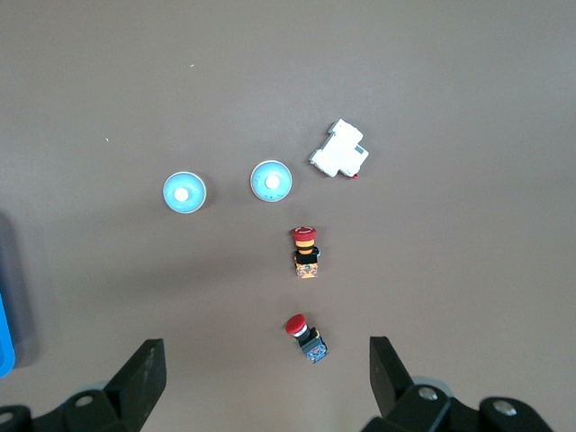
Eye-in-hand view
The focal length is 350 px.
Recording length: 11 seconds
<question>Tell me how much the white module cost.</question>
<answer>I can't tell its price from the photo.</answer>
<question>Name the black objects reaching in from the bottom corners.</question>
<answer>The gripper's fingers</answer>
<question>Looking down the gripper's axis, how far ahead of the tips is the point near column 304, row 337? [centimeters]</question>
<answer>39.1 centimeters.</answer>
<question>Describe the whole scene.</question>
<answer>Several small objects lie spread out on a plain grey surface: two round blue pieces with white centers, a white module, and two small figures with red tops. Black gripper fingers reach in from the bottom corners, and part of a blue object shows at the left edge.</answer>
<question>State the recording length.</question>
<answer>11 seconds</answer>
